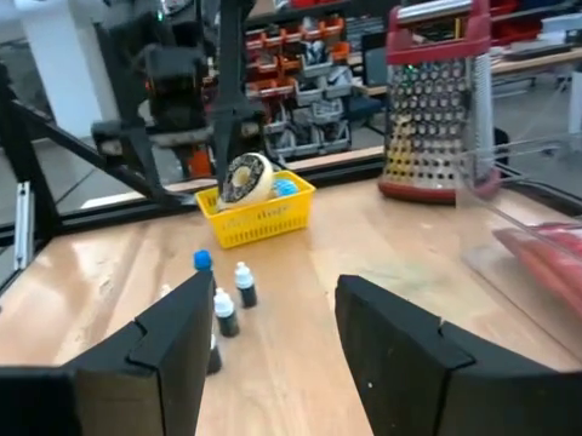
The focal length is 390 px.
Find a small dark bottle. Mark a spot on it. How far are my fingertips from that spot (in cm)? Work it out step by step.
Where the fingertips would meet: at (272, 286), depth ≈ 10.9 cm
Small dark bottle: at (223, 302), depth ≈ 35.9 cm
Ahead = object depth − fingertip depth = 35.9 − 10.9 = 25.0 cm
Right of the fingertips ≈ -2.1 cm
Down from the fingertips ≈ 5.7 cm
Total distance = √(ahead² + right² + down²) = √(25.0² + (-2.1)² + 5.7²) = 25.7 cm
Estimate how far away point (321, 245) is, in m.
0.50
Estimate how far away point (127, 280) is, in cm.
50.7
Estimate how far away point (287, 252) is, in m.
0.50
